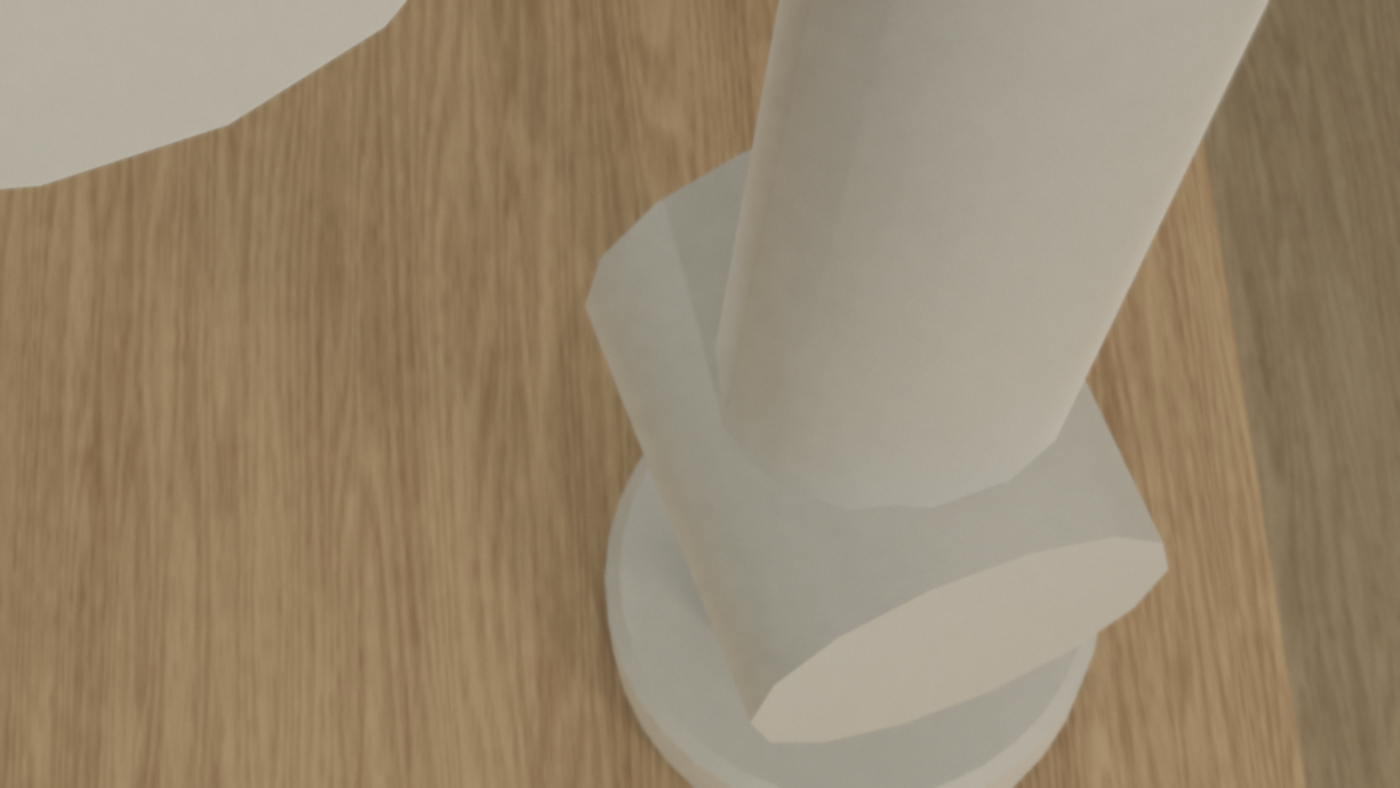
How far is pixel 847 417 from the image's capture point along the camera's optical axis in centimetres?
50.5

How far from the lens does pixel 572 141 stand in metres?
0.77

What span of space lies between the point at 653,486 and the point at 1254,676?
0.559ft

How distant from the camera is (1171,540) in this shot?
0.72 meters

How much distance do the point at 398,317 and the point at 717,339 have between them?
0.698 feet

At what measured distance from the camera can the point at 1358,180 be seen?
1.83 metres

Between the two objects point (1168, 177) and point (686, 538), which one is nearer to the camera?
point (1168, 177)

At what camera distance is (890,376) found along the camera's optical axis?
18.98 inches

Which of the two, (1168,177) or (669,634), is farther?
(669,634)

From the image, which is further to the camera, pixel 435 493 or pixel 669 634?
pixel 435 493

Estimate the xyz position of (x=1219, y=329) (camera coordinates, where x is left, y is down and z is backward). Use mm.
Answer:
(-148, -18, -744)

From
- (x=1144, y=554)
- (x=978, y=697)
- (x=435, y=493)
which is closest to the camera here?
(x=1144, y=554)

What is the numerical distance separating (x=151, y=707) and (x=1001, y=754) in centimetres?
22.9

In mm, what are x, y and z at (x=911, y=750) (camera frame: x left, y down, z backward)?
(-54, 90, -660)

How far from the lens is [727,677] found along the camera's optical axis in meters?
0.67

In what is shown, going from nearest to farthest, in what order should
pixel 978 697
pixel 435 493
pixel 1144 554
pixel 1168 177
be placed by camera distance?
1. pixel 1168 177
2. pixel 1144 554
3. pixel 978 697
4. pixel 435 493

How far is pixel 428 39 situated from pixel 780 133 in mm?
352

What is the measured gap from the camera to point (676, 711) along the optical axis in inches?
26.20

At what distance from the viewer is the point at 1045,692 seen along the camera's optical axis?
66.6 cm

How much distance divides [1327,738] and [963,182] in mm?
1327

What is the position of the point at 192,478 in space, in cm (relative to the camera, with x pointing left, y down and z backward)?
(14.2, 2.4, -73.0)

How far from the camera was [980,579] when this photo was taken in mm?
535

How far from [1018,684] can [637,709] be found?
0.329 ft
